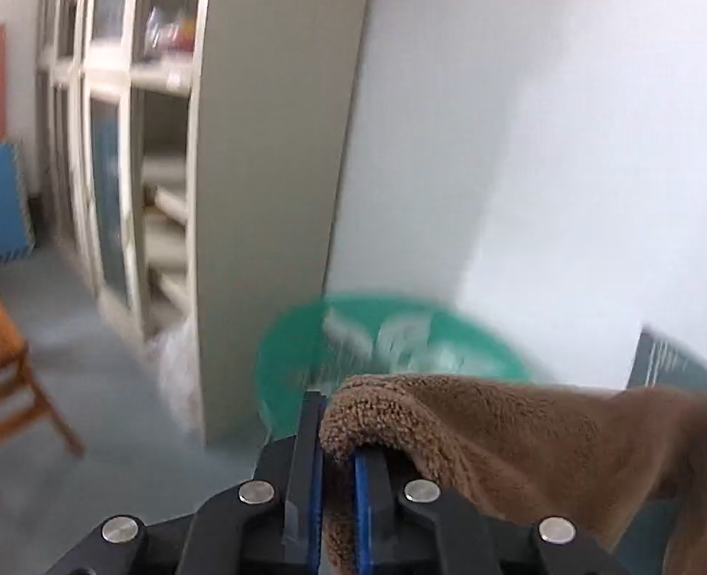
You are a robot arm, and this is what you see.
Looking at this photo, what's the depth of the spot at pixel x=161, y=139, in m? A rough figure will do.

1.08 metres

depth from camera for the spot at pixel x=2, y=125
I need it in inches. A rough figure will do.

55 inches

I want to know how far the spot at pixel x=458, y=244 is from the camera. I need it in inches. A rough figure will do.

34 inches

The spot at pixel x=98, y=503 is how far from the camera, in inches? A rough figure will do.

32 inches

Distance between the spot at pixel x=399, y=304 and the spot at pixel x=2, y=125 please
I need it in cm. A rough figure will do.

189 centimetres

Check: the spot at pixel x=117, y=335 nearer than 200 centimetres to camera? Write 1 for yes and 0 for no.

1

